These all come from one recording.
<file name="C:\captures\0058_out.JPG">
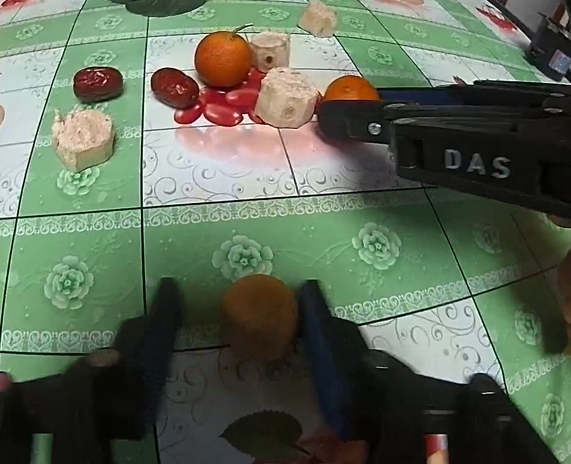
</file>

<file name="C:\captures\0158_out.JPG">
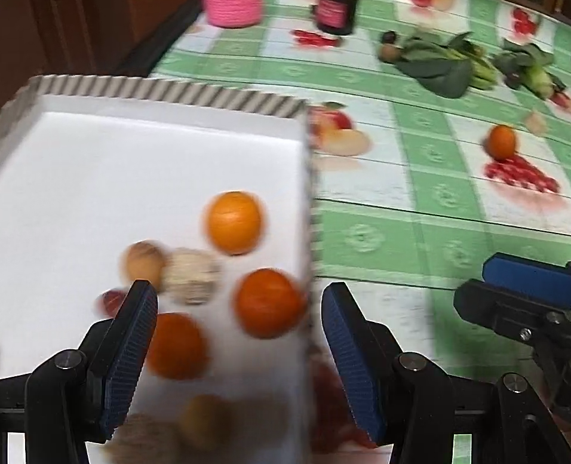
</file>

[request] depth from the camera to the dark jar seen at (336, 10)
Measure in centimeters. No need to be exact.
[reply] 40
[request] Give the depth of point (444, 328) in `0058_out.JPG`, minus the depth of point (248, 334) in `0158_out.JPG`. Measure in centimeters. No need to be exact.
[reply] -4
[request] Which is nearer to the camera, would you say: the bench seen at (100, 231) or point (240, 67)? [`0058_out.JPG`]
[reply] bench seen at (100, 231)
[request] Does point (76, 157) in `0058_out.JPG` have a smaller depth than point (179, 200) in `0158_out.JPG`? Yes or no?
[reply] Yes.
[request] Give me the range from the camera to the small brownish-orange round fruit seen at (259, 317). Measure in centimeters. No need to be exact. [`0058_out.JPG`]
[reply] 11
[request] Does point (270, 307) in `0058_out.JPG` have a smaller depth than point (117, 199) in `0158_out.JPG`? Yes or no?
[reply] Yes.
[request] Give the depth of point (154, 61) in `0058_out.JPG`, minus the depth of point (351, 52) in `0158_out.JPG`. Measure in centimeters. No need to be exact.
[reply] -20
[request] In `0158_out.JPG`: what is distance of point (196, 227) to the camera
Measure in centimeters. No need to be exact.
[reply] 21
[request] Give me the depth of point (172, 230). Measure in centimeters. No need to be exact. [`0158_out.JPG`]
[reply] 21
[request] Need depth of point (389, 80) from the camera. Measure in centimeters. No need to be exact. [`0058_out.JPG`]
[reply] 23
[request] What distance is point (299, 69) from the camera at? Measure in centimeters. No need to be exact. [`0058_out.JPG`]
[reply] 21
